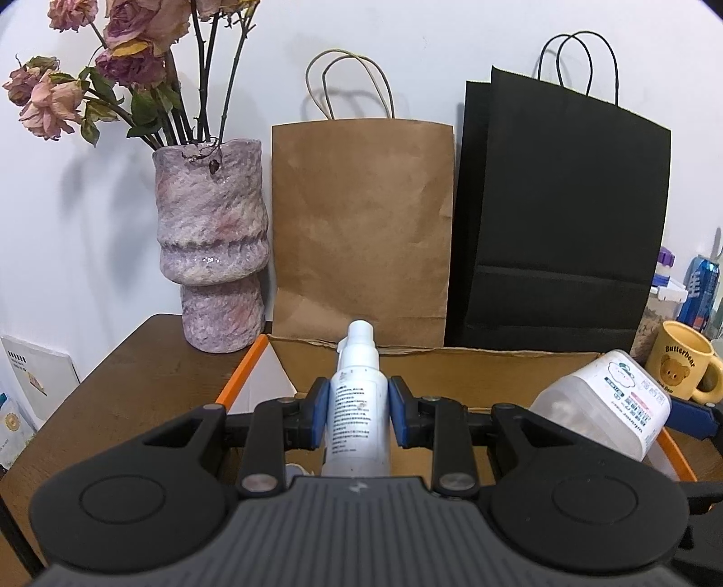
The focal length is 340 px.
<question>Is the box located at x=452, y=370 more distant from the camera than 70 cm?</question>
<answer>no</answer>
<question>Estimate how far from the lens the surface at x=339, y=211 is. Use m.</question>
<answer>approximately 0.358 m</answer>
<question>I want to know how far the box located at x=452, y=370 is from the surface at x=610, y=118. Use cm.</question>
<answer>approximately 32.2 cm</answer>
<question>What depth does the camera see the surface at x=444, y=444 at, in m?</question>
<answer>approximately 0.075 m</answer>
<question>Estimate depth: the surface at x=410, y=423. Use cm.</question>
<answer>approximately 9.9 cm</answer>
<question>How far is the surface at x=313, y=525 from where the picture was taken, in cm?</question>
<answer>approximately 4.7 cm</answer>
